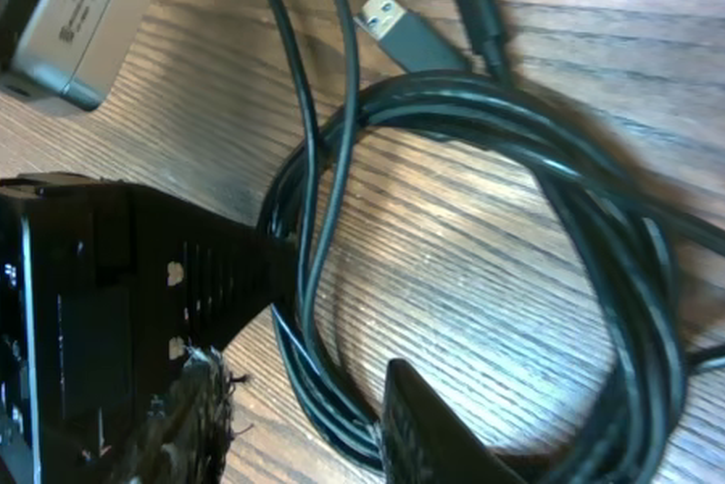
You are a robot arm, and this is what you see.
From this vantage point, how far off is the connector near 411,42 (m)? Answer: approximately 0.156 m
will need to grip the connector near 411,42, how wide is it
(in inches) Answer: approximately 0.6 in
